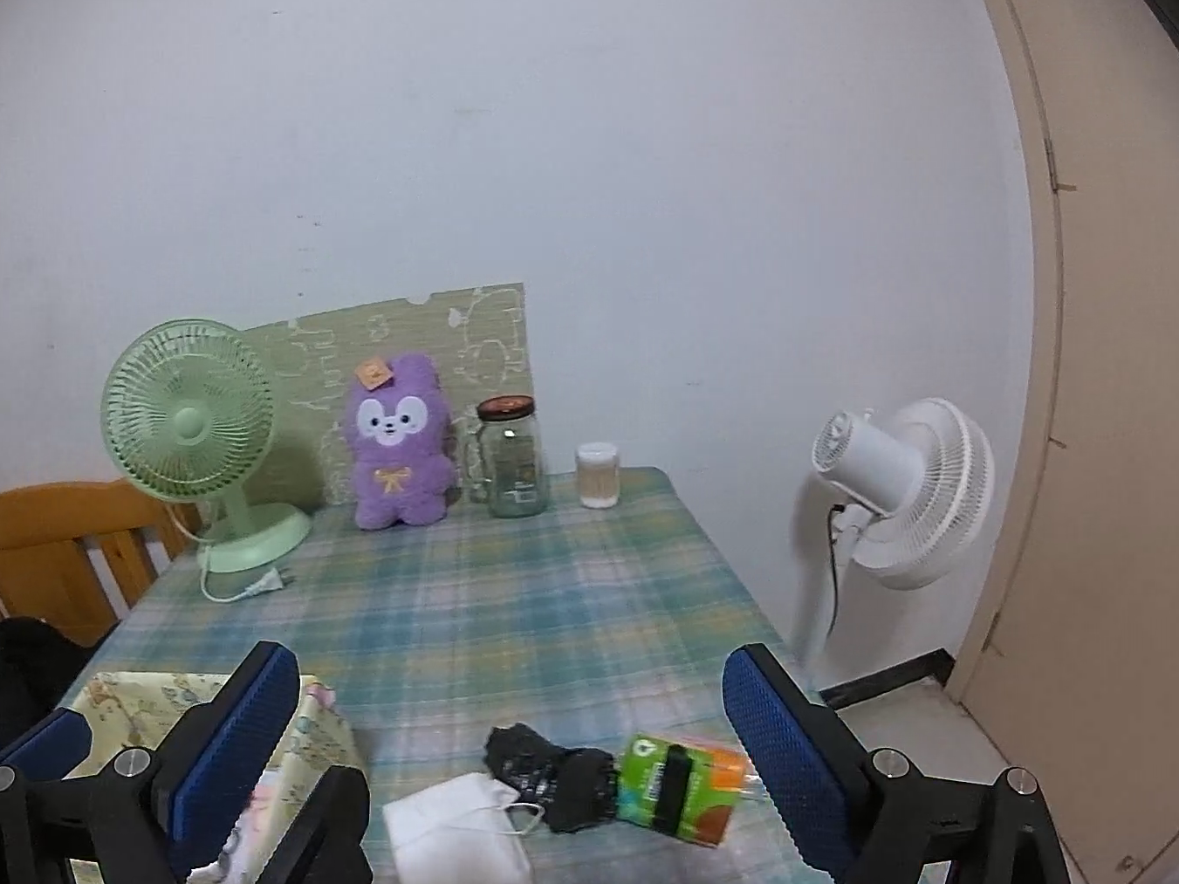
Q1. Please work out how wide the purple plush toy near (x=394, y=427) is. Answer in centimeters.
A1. About 12.5 cm

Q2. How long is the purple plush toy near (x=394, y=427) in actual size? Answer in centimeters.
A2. About 21.3 cm

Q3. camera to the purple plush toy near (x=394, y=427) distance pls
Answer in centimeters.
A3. About 65.6 cm

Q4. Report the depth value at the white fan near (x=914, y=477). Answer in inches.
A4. About 23.1 in

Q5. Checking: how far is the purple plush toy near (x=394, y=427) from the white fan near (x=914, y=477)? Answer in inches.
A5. About 27.7 in

